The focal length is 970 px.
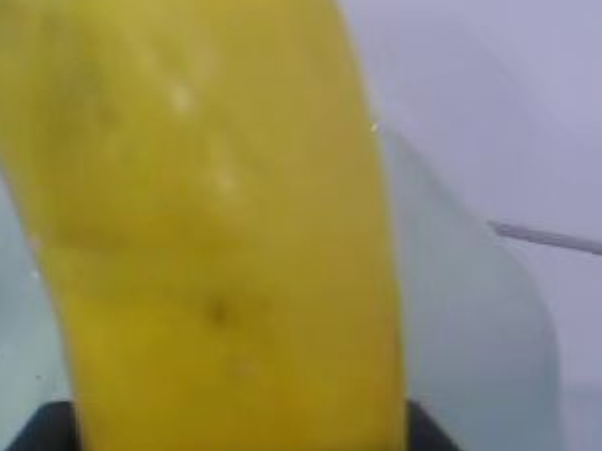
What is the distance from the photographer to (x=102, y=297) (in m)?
0.085

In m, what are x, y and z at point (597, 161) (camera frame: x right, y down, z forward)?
(0.115, -0.025, 0.398)

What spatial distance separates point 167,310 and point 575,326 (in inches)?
11.69

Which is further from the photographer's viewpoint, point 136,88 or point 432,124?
point 432,124

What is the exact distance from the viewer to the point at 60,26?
77 millimetres

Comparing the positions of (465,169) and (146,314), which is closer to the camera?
(146,314)

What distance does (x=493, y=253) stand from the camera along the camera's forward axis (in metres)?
0.352

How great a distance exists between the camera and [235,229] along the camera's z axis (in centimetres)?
8.3

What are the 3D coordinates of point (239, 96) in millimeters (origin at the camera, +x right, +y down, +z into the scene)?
(-5, -11, 81)

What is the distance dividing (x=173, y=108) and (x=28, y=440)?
4.5cm

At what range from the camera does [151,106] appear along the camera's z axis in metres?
0.079

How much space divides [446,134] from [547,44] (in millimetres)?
67

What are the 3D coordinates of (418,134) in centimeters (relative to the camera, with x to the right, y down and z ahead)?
(4.5, -3.6, 38.6)

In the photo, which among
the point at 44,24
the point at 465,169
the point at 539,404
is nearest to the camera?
the point at 44,24

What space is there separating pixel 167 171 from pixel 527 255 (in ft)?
0.999

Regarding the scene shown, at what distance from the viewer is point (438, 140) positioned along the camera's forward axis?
38.7 centimetres

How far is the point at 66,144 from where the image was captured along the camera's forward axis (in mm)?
81

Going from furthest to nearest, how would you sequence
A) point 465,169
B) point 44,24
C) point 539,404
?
1. point 465,169
2. point 539,404
3. point 44,24

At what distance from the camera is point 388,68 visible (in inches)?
15.63

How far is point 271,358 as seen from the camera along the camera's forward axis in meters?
0.087

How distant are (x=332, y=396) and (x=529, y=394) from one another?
25.7cm
